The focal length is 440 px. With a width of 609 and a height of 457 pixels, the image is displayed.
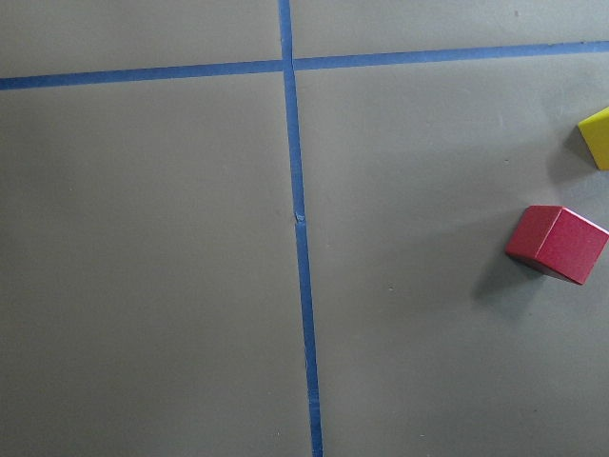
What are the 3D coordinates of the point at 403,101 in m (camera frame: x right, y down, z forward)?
(0.087, -0.114, 0.390)

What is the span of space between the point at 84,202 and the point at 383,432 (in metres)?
0.338

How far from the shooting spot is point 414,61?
15.31 inches

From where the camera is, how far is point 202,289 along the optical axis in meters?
0.391

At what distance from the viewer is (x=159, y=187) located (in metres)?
0.385

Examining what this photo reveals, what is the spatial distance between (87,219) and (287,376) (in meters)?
0.224

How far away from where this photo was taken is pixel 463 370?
1.335 feet

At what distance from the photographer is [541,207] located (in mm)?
381

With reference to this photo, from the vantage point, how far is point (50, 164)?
37.9 centimetres

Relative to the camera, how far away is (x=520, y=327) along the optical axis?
0.407m

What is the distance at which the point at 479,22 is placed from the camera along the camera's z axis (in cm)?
38.9

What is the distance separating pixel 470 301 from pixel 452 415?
10.8 cm

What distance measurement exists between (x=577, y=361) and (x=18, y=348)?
0.506m

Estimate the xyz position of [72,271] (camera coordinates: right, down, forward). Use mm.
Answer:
(-202, 35, 385)

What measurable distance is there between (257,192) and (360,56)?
14.9cm

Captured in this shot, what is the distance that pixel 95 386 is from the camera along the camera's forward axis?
1.286 feet

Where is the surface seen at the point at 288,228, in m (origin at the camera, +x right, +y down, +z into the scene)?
(-0.014, -0.002, 0.392)

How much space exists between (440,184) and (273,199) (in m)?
0.149
